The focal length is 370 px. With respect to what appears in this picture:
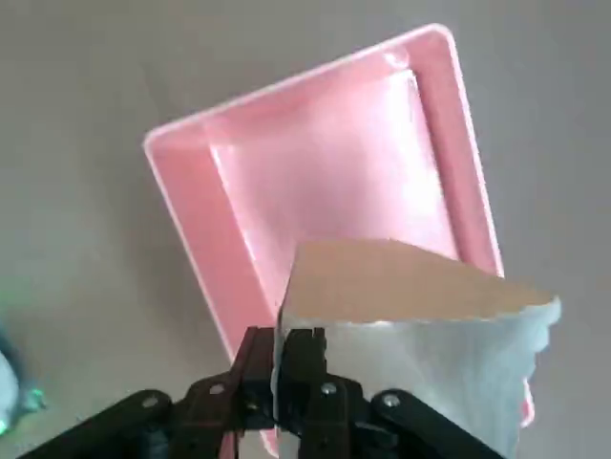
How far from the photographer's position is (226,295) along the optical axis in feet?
1.13

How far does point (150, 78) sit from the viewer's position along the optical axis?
379mm

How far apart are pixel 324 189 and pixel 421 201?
98mm

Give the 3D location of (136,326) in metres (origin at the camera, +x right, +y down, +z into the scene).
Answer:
(-0.218, 0.118, 0.466)

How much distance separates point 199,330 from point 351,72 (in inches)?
13.37

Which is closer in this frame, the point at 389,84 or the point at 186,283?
the point at 389,84

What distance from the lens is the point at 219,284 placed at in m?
0.34

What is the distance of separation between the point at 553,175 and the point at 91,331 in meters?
0.56

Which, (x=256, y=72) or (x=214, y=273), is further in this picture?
(x=256, y=72)

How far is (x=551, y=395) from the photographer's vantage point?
39.8cm

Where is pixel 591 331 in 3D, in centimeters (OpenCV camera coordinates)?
(28.8, 9.9, 37.2)

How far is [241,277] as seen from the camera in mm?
381

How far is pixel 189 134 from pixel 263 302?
0.20 meters

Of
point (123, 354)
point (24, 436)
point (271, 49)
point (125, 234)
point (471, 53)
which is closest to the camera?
point (471, 53)

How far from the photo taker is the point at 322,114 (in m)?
0.36

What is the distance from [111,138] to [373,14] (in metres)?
0.30

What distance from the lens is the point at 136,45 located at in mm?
373

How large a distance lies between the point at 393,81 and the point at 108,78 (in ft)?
0.97

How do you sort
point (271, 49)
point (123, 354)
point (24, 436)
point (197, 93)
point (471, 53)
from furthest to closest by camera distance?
point (24, 436), point (123, 354), point (197, 93), point (271, 49), point (471, 53)

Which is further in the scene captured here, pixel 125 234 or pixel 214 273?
pixel 125 234

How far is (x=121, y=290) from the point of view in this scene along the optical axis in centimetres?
45.5

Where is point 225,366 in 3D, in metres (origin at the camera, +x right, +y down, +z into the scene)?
(-0.103, 0.166, 0.458)

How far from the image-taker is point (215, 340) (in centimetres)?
45.2
